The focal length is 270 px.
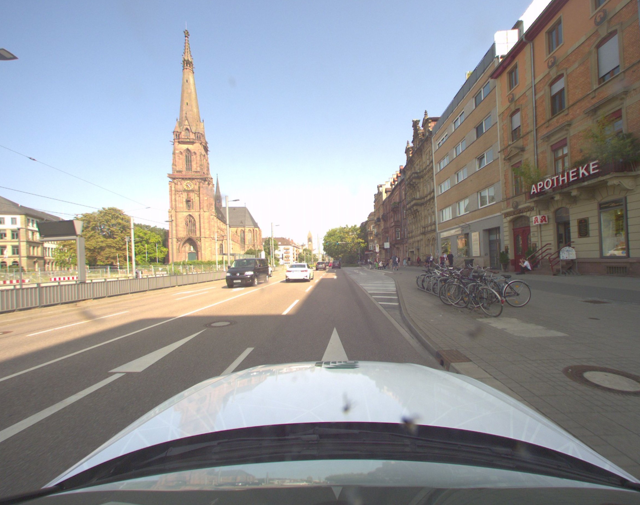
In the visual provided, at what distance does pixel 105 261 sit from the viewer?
234 ft

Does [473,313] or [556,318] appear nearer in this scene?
[556,318]

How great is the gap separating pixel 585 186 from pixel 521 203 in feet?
16.9

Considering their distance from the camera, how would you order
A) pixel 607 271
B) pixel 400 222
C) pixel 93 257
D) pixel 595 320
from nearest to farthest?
pixel 595 320 < pixel 607 271 < pixel 400 222 < pixel 93 257

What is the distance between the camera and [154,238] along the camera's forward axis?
262 feet

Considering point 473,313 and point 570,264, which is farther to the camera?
point 570,264

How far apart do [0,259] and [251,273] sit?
107311 millimetres

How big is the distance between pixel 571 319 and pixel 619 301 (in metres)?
3.65

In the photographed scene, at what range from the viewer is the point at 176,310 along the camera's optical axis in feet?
30.4

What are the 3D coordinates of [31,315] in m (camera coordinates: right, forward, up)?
(-10.18, 9.92, -2.21)

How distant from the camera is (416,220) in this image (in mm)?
40960

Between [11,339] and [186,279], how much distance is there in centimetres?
1449

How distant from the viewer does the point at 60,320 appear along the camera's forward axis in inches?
350

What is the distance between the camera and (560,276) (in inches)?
524

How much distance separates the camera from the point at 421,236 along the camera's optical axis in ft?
126

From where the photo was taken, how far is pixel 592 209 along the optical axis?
13.0 m

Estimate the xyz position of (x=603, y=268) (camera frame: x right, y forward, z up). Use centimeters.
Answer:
(1403, 1244, -81)

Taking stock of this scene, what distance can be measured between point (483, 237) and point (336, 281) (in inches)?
553

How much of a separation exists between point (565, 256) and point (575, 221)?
2080 mm

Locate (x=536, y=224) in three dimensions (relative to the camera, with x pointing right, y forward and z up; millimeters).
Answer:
(13778, 16324, 1766)

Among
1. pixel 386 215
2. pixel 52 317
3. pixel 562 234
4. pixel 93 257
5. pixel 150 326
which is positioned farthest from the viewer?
pixel 93 257

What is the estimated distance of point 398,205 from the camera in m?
51.5

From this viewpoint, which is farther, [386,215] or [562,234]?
[386,215]
